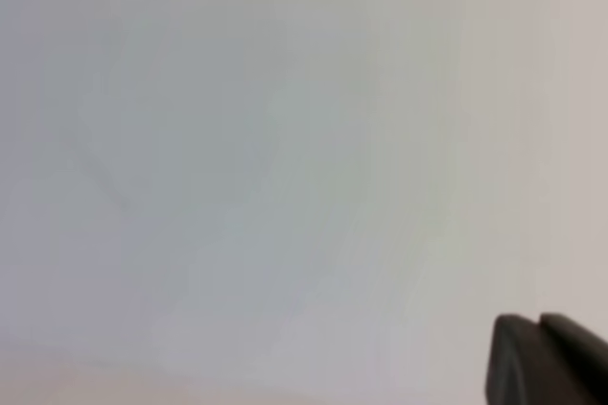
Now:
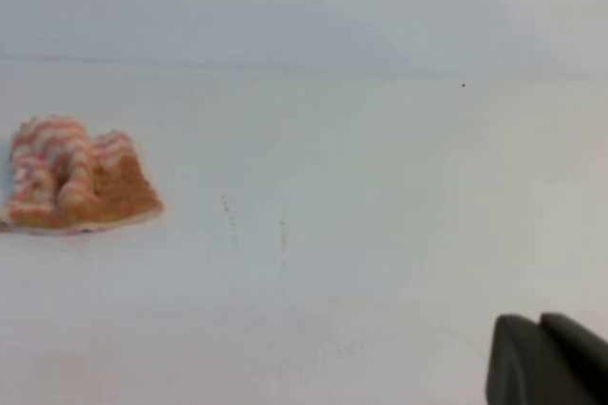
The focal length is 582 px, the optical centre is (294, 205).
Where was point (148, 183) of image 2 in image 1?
out of view
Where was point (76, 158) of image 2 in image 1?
out of view
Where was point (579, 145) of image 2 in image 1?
out of view
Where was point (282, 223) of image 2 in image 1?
out of view
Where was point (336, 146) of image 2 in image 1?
out of view
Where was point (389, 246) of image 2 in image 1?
out of view
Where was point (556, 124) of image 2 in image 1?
out of view
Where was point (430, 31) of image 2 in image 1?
[426, 397]
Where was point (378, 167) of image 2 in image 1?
out of view
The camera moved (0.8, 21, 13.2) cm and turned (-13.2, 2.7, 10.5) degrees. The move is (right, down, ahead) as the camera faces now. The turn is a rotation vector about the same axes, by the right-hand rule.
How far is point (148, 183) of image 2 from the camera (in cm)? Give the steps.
Same point in image 1: out of view, so can't triangulate
Depth by eye ≈ 39.5 cm
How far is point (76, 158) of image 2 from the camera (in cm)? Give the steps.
Same point in image 1: out of view, so can't triangulate
Depth by eye ≈ 39.1 cm
